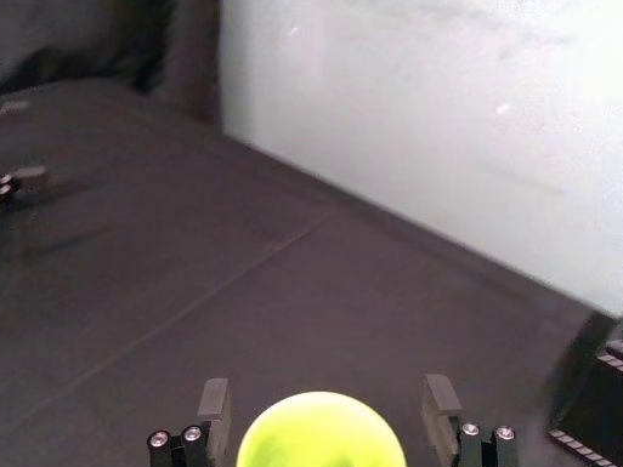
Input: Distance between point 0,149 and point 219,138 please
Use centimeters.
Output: approx 27.9 centimetres
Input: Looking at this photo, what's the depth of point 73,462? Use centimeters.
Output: 28.1 centimetres, roughly.
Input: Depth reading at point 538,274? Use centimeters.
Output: Close to 71.8 centimetres.
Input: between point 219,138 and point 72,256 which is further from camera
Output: The more distant is point 219,138.
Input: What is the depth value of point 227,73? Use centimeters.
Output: About 102.1 centimetres from the camera.
